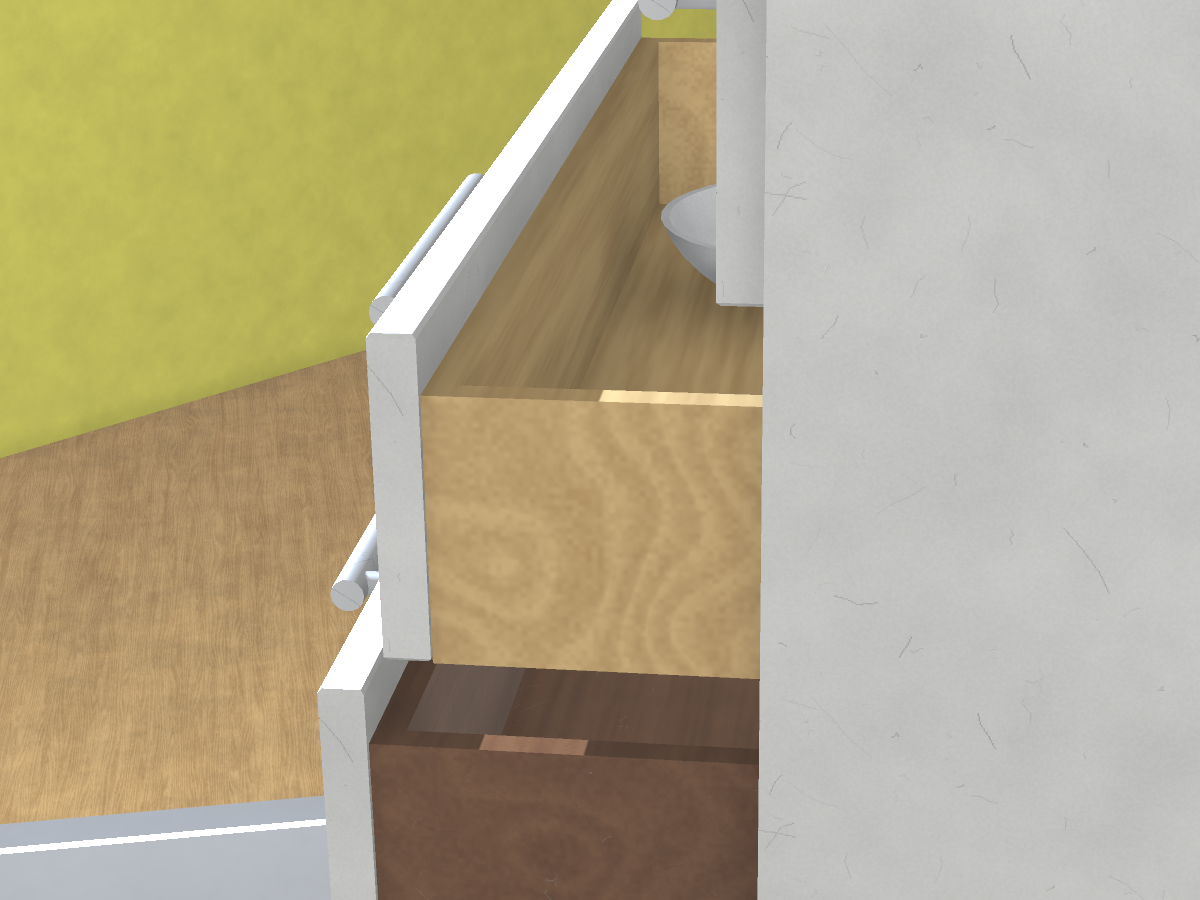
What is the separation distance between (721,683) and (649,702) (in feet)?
0.089

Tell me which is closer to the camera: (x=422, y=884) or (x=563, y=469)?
(x=563, y=469)

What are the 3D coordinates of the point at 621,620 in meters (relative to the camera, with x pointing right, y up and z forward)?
(0.005, -0.042, 0.559)

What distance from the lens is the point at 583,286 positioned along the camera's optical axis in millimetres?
749

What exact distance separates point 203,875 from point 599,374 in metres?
1.489

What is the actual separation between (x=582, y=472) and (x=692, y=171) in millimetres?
423

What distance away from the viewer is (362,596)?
727 mm

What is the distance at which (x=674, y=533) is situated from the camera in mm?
549

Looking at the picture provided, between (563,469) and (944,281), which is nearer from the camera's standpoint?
(944,281)

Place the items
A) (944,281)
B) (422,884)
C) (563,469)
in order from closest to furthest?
(944,281) < (563,469) < (422,884)

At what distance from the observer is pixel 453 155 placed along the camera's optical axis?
4100 millimetres

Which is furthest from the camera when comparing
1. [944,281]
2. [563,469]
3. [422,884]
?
[422,884]

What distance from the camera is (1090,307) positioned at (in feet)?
1.652

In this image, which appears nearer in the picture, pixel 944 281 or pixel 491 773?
pixel 944 281

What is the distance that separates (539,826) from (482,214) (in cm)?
17.0

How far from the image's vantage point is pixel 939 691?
542 mm

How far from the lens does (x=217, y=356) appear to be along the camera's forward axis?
151.73 inches

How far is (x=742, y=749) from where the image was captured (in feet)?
1.890

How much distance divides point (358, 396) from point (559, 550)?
3.321 metres

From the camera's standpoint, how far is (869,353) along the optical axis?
51.4 cm

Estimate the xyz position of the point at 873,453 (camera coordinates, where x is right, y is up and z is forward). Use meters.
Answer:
(0.062, -0.001, 0.523)

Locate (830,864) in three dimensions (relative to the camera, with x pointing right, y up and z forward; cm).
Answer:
(5.7, -10.2, 56.4)

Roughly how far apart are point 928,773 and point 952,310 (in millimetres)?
116
